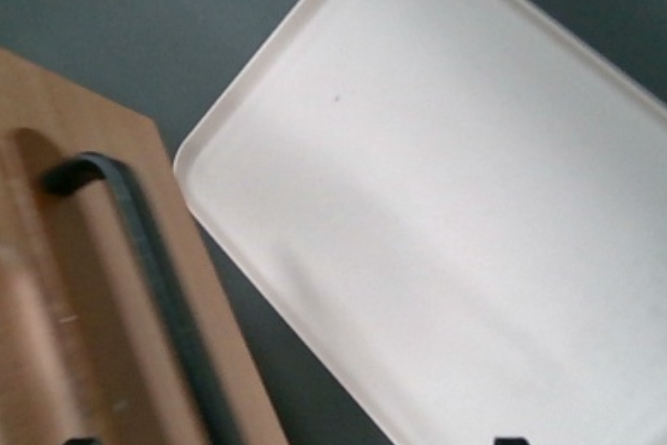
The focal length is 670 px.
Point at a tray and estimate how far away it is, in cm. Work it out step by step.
Pixel: (509, 248)
Opposite edges: (337, 378), (634, 82)
Size in pixels = √((634 - 337)² + (378 - 82)²) = 419 px
Actual size ≈ 27.4 cm
Depth = focal length · actual size / size in pixels = 670 · 27.4 / 419 = 43.8 cm
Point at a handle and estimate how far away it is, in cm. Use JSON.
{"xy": [62, 179], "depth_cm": 23.8}
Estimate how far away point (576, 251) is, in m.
0.41
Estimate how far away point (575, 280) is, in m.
0.41
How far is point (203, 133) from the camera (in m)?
0.52
